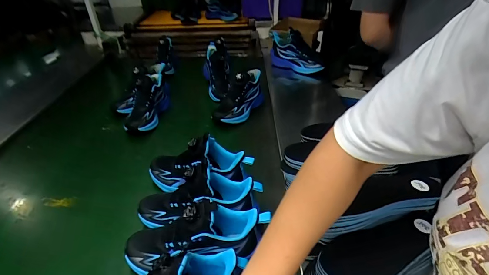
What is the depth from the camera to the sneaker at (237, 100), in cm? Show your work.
Edge pixels: (257, 68), (226, 123)
Actual size parallel to the image plane: about 20.4 cm
Apparent size = sqrt((257 - 226)^2 + (123 - 68)^2) = 63 px
Focal length: about 280 px
Depth = focal length * actual size / apparent size = 280 * 20.4 / 63 = 90.7 cm
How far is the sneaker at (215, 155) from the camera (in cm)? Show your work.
Edge pixels: (149, 174), (253, 157)
Actual size parallel to the image plane: about 23.5 cm
Apparent size = sqrt((253 - 149)^2 + (174 - 157)^2) = 105 px
Depth = focal length * actual size / apparent size = 280 * 23.5 / 105 = 62.7 cm
